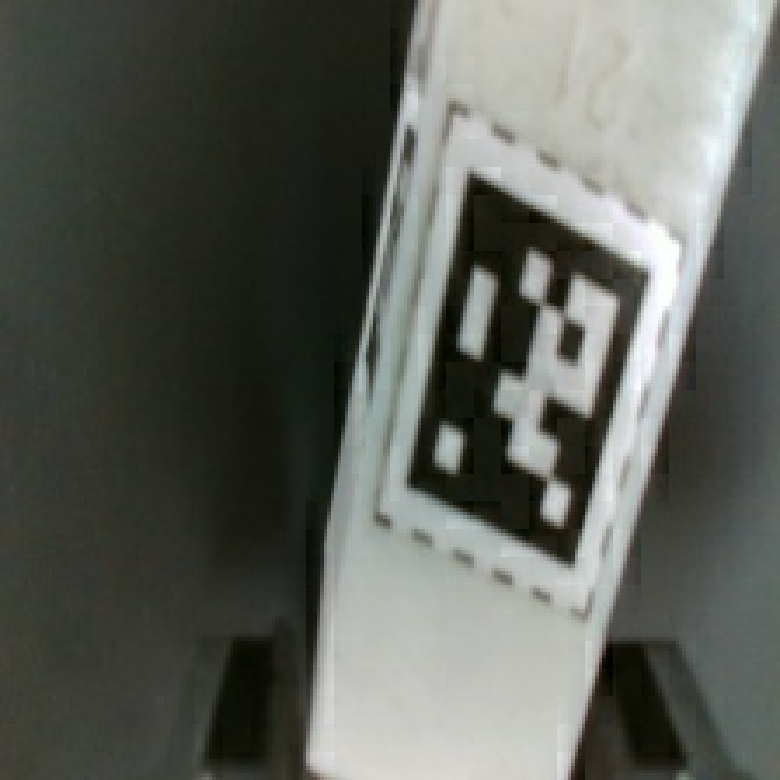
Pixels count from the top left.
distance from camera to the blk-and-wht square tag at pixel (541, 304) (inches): 2.5
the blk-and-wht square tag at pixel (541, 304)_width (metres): 0.028
